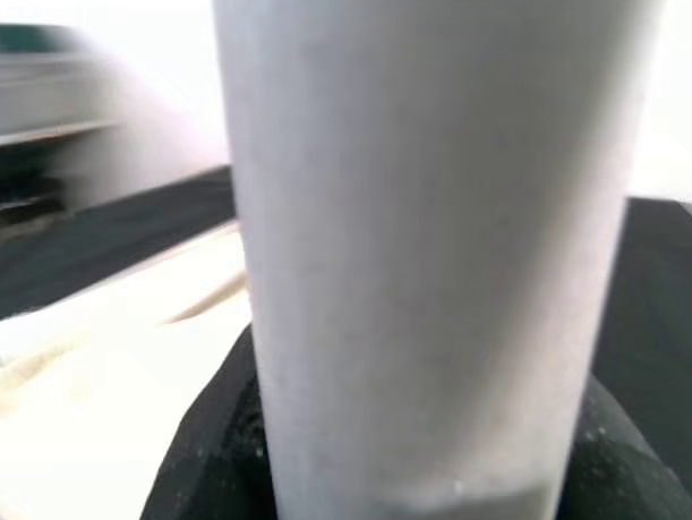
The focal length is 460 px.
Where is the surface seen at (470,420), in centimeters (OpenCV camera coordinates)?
(1.6, 2.0, 5.8)

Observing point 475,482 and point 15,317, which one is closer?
point 475,482

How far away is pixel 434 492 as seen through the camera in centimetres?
6.1

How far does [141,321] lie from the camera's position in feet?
1.078

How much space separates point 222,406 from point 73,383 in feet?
0.827

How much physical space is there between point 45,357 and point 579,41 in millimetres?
336

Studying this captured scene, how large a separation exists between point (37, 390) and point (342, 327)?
0.259 m

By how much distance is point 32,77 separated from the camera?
86.5cm

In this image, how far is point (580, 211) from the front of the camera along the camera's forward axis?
49 mm

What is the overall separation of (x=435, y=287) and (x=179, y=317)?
31.6cm

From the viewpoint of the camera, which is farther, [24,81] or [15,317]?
[24,81]

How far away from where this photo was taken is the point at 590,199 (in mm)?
49

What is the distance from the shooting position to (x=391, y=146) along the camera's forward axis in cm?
4.5

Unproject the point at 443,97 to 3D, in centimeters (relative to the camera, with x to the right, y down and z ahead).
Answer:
(0.9, -1.5, 4.3)

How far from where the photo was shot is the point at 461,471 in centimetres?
6.1

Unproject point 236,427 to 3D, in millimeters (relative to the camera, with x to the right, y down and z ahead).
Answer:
(-15, 23, 62)

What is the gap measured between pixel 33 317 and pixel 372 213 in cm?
33.3

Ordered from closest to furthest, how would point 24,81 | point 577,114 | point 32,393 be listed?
point 577,114
point 32,393
point 24,81

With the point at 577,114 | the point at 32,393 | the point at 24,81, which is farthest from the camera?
the point at 24,81

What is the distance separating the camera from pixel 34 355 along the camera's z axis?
0.941 feet

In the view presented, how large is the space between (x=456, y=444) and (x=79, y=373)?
28.6cm

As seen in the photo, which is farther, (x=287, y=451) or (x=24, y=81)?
(x=24, y=81)

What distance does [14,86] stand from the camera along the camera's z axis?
837 millimetres
